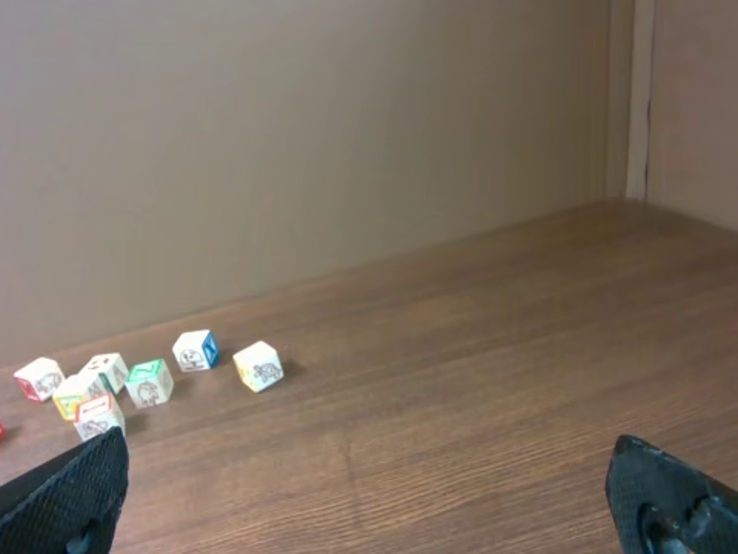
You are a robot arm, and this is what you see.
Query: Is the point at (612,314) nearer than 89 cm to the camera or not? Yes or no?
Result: Yes.
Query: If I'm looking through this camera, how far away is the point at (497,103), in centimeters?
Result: 61.7 cm.
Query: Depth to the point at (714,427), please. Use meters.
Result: 0.321 m.
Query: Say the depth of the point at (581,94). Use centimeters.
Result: 64.0 cm.
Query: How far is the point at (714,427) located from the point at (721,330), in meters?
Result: 0.122 m.
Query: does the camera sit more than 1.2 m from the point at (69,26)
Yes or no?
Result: No.
